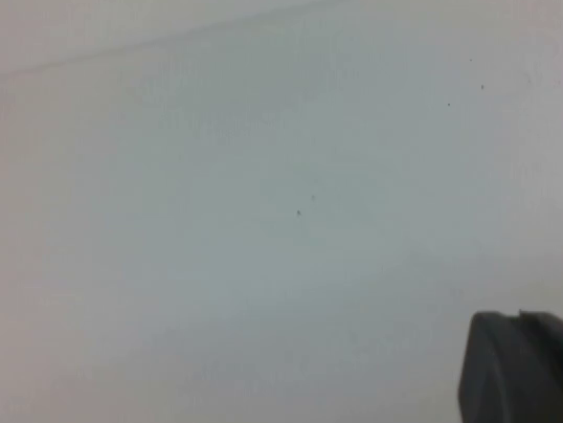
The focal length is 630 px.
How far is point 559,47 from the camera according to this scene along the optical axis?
404mm

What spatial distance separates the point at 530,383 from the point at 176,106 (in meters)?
0.387

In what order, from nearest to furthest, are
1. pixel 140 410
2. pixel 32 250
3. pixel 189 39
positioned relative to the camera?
pixel 140 410 → pixel 32 250 → pixel 189 39

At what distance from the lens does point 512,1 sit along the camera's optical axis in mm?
459

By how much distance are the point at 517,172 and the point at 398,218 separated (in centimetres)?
6.7

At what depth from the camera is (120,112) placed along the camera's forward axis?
1.494 feet

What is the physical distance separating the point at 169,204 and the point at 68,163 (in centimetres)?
9.5

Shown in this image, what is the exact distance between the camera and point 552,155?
13.09 inches

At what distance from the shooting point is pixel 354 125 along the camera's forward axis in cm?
38.8

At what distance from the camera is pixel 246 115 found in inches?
16.55

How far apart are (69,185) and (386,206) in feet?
0.657

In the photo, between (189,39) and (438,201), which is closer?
(438,201)

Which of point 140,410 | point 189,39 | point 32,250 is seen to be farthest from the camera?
point 189,39

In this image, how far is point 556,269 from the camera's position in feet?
0.915

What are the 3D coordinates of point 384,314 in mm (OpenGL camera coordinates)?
(45, -45, -279)

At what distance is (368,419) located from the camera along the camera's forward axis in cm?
24.5

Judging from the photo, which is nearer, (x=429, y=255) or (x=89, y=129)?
(x=429, y=255)

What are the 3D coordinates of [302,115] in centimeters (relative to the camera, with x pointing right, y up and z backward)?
(1.4, 6.2, -40.7)

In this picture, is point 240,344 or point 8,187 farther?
point 8,187

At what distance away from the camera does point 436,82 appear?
40.5 cm

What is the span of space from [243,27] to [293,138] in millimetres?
172

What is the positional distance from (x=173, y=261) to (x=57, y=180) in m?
0.124

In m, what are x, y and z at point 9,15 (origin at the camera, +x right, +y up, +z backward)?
(-0.217, 0.157, -0.511)
